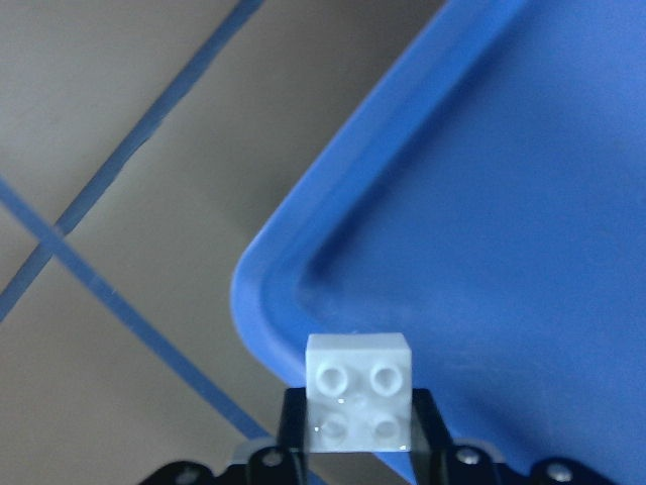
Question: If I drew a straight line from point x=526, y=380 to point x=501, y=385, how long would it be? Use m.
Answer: 0.012 metres

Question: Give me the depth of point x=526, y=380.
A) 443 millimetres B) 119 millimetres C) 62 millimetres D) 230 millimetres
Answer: D

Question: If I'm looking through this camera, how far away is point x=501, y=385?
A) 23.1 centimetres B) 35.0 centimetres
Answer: A

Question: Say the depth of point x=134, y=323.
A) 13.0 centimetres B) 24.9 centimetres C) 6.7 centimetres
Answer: B

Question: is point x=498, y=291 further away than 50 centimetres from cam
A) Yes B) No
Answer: B

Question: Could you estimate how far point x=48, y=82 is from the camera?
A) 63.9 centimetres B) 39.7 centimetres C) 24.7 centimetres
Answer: C

